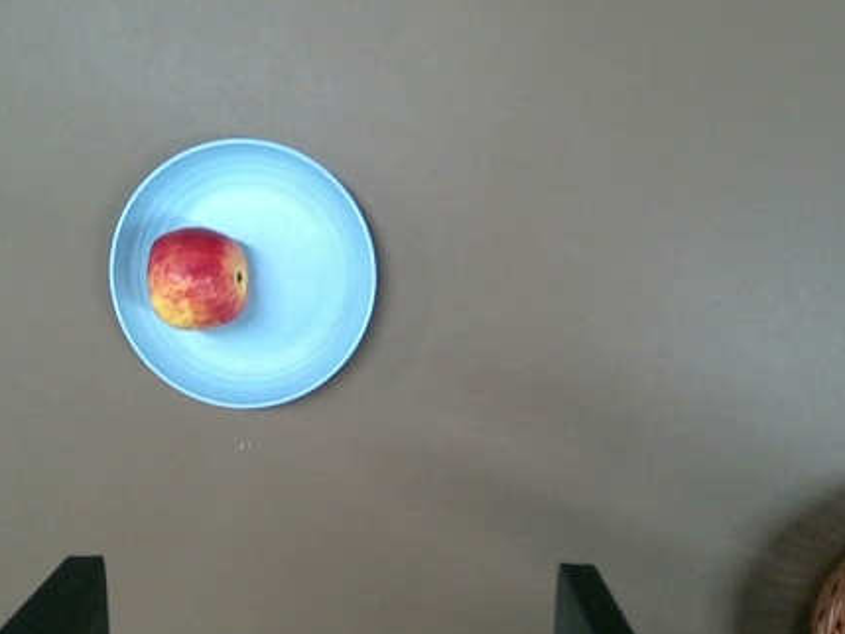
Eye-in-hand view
Operator: If the wrist turned the camera toward the apple, would it be turning right or left?
A) left B) right
Robot: A)
Operator: In a 1x2 grid whose cells are indexed by increasing x, which cell contains the apple, column 1 or column 0?
A) column 0 B) column 1
Robot: A)
